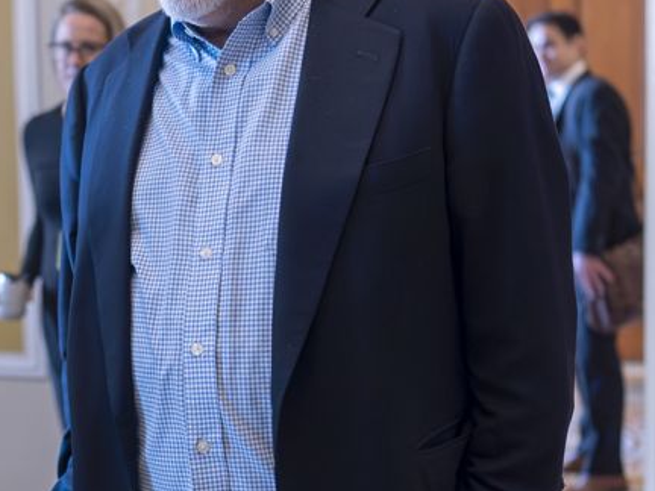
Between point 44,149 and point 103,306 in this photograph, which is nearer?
point 103,306

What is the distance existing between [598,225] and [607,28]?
314cm

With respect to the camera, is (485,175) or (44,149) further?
(44,149)

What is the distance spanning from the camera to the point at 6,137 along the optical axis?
419cm

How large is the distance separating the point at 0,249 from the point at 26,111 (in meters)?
0.43

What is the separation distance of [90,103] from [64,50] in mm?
1698

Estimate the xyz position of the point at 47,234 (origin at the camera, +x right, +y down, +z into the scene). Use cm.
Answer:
(-69, -3, 347)

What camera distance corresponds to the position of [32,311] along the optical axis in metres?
4.10

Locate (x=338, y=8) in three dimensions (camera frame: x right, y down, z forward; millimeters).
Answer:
(10, -255, 1554)

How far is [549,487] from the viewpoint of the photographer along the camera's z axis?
153 centimetres

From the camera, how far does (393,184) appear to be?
4.83 ft

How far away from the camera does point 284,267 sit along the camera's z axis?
145 cm

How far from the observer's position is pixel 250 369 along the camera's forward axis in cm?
148

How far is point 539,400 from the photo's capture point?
150cm

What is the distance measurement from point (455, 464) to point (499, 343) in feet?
0.46

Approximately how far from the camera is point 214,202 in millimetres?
1514

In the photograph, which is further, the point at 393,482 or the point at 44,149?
the point at 44,149

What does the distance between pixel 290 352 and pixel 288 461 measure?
114 millimetres

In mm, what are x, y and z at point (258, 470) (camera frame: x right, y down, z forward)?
(-72, 236, 1488)

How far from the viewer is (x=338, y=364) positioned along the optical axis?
4.78ft

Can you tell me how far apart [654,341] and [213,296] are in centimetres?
238
